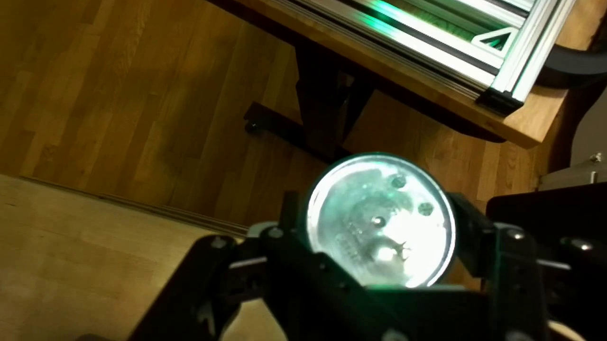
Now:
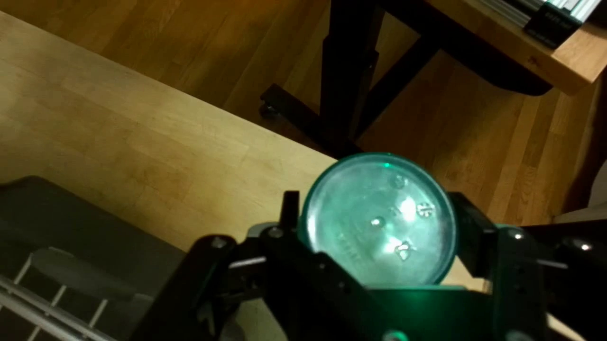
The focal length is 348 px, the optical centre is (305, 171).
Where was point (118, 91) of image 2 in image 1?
[132, 236]
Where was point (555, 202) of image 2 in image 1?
[540, 163]
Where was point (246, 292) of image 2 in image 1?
on the gripper
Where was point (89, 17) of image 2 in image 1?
[56, 64]
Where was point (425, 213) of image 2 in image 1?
moved
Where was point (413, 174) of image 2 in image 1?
moved
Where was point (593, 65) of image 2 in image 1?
[540, 125]
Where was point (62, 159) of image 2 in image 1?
[101, 309]
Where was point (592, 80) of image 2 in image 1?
[541, 141]
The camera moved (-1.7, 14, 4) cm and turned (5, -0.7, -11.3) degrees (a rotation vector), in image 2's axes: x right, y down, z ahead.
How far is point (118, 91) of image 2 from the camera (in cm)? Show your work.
Same point in image 1: (132, 236)
Lens distortion: small
With the camera's turn undone = (132, 236) rotated by (-5, 0.7, 11.3) degrees = (122, 232)
Parallax in y = 232 - 91 = 141 px
Pixels from centre = 232 - 171 = 61 px
Depth = (focal length * move down - pixels from centre * move ahead) / parallax = (348 * 14 - 61 * 4) / 141 = (4872 - 244) / 141 = 4628 / 141 = 32.8 cm
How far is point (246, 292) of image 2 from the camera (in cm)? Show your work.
Same point in image 1: it moves with the camera, so can't triangulate
Estimated depth: about 11.6 cm
